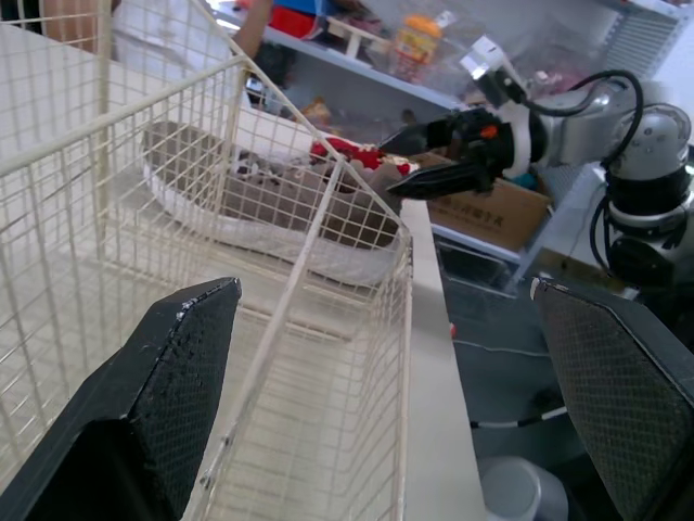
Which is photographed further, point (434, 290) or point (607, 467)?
point (434, 290)

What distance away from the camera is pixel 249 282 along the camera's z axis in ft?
1.225

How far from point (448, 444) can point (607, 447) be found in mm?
259

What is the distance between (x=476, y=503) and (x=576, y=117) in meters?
0.300

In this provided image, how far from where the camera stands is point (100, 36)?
0.263 meters

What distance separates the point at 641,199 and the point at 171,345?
1.402ft

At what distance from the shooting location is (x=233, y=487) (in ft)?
0.776

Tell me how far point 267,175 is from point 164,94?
20.8 cm

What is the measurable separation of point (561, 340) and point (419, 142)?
332mm

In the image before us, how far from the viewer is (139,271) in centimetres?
32.6

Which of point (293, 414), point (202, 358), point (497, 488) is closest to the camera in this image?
point (202, 358)

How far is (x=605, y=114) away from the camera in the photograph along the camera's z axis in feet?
1.124

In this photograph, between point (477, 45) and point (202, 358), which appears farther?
point (477, 45)

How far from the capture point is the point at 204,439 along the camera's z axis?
0.255ft

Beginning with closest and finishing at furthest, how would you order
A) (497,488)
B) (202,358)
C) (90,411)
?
(90,411)
(202,358)
(497,488)

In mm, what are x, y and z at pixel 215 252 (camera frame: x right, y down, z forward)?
(-118, -8, 380)

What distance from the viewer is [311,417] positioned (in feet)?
0.952

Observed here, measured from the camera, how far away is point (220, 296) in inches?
3.39

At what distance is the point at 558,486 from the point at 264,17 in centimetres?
112.2

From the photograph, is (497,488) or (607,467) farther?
(497,488)

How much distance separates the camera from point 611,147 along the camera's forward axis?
1.174ft

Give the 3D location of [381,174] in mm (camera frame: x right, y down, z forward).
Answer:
(29, -76, 376)

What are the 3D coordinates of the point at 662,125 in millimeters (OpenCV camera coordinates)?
(251, -108, 337)
